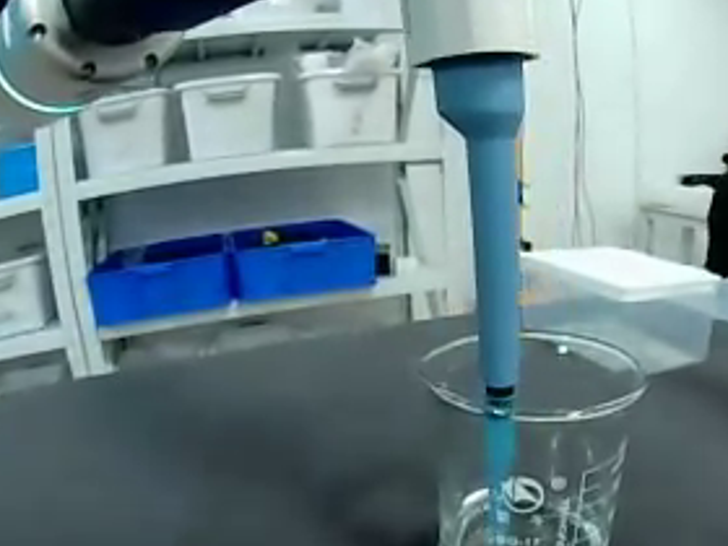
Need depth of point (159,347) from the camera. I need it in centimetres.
179.4

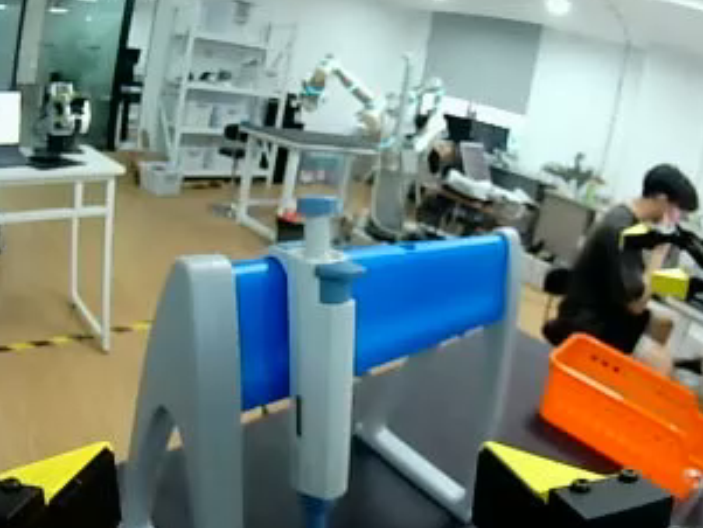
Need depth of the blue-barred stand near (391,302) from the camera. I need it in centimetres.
29.0

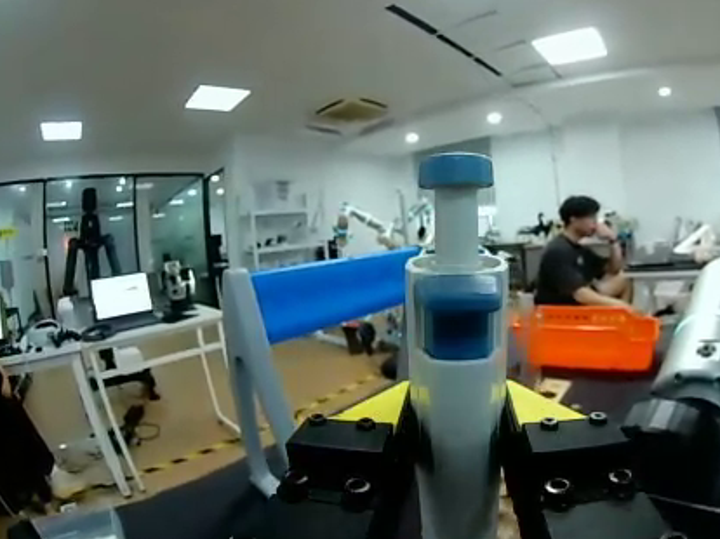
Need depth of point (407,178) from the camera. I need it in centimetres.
676.4

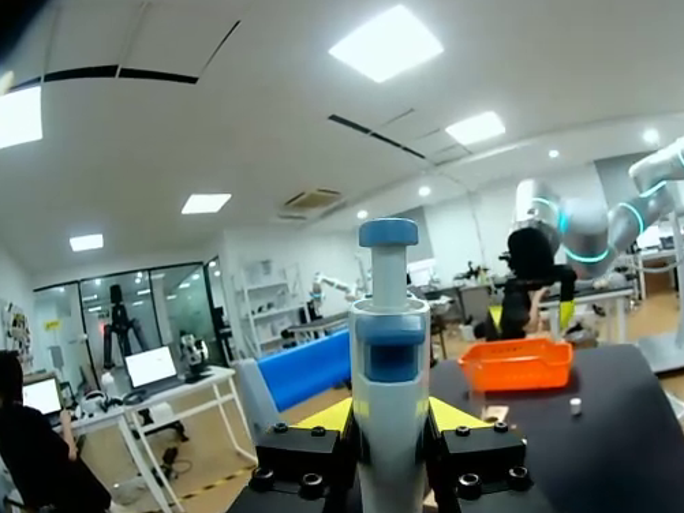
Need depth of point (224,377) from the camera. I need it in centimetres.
159.1

